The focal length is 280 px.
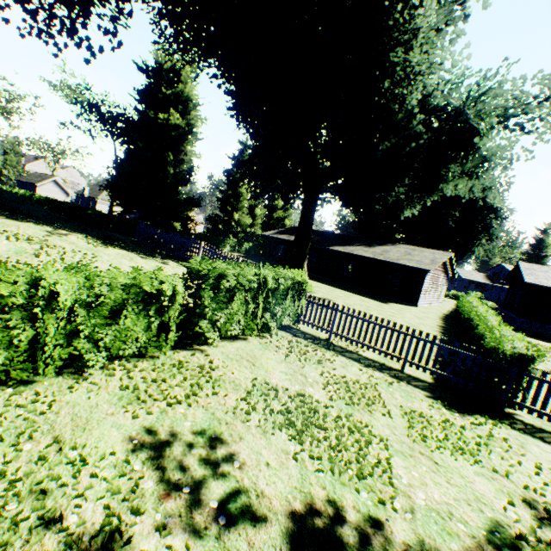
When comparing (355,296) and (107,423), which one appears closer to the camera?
(107,423)

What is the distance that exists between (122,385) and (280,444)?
2.89m

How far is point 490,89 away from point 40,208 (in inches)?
1077

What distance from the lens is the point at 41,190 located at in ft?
162

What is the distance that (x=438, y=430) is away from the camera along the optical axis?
227 inches

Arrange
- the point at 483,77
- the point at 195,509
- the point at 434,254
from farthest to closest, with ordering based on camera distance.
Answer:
1. the point at 434,254
2. the point at 483,77
3. the point at 195,509

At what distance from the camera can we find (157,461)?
11.6 ft

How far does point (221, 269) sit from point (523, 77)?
20.8 metres

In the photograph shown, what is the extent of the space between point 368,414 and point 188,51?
2101cm

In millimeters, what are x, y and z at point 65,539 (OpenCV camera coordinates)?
(-1930, 2419, 2525)

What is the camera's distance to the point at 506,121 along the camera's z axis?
53.0 feet

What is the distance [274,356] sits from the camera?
752 cm

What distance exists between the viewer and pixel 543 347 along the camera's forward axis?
19.0 meters

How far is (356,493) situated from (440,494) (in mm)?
1383

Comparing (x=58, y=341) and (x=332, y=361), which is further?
(x=332, y=361)

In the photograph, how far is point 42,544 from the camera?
2453 mm

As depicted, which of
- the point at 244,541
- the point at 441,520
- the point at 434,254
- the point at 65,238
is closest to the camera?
the point at 244,541

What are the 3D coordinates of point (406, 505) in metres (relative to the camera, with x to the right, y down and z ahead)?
(1.78, 3.11, 3.72)

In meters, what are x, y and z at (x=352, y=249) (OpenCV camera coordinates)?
(8.35, -2.84, 29.84)

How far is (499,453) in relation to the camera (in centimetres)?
543

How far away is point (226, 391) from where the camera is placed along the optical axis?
542cm

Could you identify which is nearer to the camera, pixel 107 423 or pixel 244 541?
pixel 244 541

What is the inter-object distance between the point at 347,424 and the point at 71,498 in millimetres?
4256
